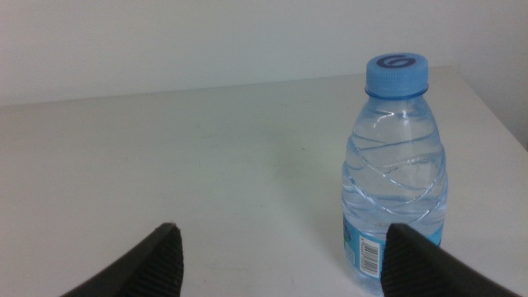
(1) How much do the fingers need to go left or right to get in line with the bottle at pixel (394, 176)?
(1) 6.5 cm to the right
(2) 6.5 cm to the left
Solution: (1)
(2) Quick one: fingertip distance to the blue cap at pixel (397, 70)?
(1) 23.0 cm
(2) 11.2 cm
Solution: (2)
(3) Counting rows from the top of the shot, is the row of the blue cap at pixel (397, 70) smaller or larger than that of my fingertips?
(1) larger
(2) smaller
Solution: (2)
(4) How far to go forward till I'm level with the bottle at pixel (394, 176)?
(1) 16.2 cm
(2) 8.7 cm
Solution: (2)
